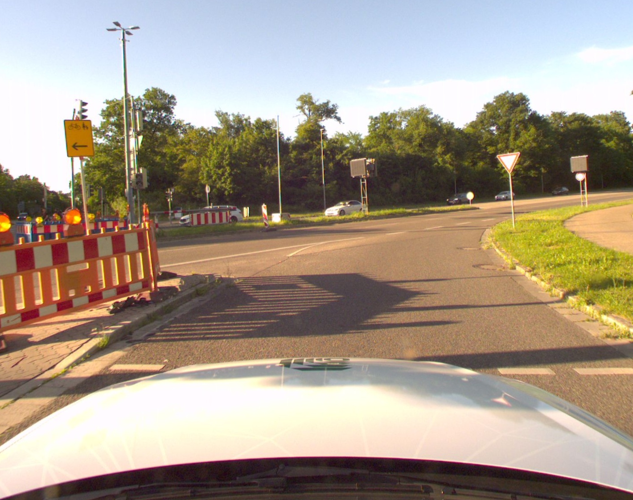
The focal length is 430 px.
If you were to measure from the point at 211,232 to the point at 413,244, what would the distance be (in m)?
10.1

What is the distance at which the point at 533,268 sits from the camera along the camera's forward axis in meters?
8.15

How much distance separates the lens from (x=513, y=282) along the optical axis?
744cm

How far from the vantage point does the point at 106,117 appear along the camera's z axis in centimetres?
6026

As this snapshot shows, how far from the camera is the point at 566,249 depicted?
33.2 ft

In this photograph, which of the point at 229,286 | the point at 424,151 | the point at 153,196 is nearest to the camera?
the point at 229,286

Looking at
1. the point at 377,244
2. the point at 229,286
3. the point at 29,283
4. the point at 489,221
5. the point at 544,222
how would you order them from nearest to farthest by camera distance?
the point at 229,286, the point at 29,283, the point at 377,244, the point at 544,222, the point at 489,221

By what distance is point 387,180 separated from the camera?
66.5m

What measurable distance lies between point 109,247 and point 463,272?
6243 mm

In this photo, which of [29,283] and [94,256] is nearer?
[94,256]

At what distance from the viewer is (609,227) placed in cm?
1476

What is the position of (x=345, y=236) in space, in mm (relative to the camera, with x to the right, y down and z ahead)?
(1060, -529, 16475)

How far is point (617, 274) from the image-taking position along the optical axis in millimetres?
7090

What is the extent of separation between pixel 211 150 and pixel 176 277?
4305cm

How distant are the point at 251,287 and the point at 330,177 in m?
50.3

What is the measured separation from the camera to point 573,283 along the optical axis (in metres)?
5.99

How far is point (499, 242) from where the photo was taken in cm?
1256

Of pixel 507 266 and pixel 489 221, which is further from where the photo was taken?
pixel 489 221

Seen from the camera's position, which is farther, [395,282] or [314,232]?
[314,232]

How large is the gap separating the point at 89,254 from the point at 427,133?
227ft

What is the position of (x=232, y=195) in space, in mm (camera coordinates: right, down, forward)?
(-9702, -6201, 48784)

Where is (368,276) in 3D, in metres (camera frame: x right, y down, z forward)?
(0.97, 0.46, 8.38)

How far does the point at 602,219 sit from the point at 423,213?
15.0 m
